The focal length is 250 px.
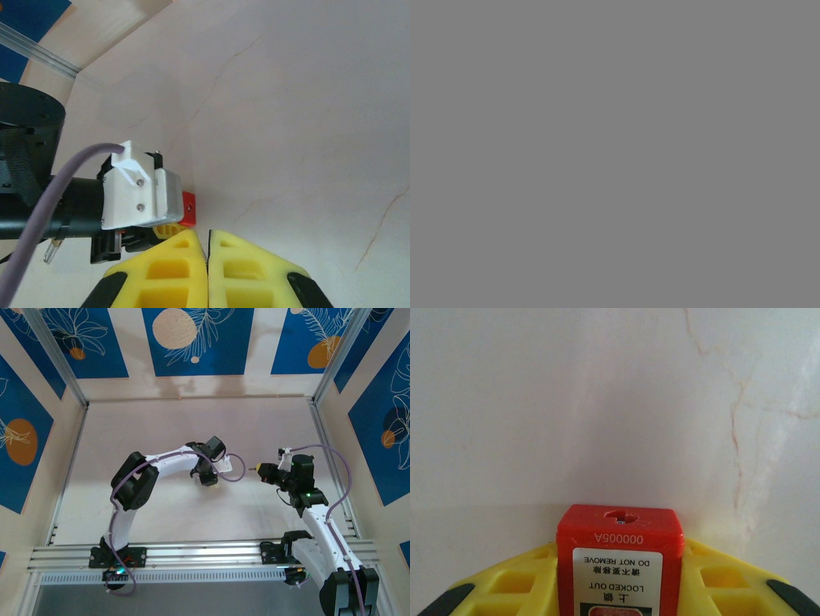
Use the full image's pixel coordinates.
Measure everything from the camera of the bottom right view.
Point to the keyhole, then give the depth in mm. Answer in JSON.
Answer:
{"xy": [624, 517], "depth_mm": 87}

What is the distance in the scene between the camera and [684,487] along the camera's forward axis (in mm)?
90

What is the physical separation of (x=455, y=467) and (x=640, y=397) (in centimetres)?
7.4

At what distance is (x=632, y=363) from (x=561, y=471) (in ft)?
0.147

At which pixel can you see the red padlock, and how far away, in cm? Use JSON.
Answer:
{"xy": [618, 555], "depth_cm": 7.4}

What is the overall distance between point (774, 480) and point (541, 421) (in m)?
0.084

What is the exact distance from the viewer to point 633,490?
91mm

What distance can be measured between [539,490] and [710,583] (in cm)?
6.5

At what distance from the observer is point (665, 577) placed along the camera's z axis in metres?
0.074

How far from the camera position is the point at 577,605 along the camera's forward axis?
0.078 m

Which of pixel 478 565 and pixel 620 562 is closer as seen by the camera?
pixel 620 562

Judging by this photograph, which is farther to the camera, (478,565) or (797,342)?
(478,565)

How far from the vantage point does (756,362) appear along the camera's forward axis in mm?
79

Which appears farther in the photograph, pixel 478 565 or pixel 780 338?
pixel 478 565

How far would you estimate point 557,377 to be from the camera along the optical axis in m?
0.085

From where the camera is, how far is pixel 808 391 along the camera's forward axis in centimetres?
8.0

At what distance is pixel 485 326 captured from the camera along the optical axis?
8.4cm

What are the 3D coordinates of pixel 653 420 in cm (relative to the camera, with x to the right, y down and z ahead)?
(1.3, -1.4, 8.6)

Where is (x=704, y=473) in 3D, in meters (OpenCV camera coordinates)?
(0.031, 0.004, 0.088)
